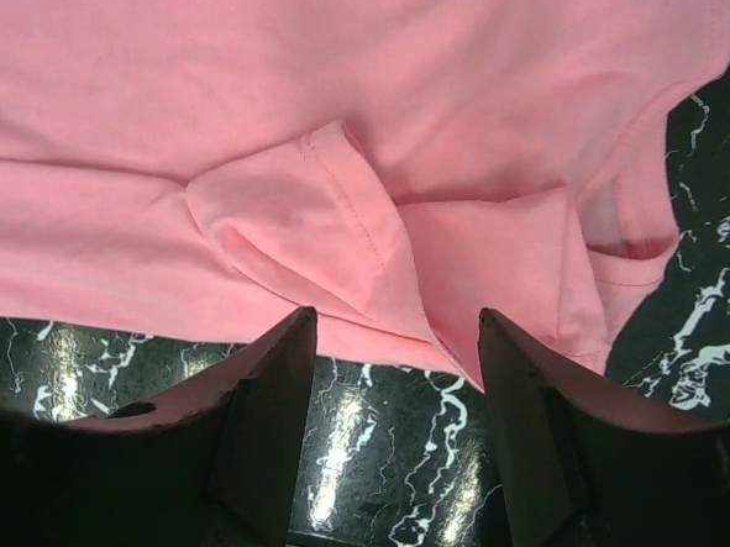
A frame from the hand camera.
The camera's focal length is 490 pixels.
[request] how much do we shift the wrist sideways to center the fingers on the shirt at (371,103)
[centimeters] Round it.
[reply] 1cm to the left
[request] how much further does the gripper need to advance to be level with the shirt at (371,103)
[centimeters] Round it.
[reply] about 10cm
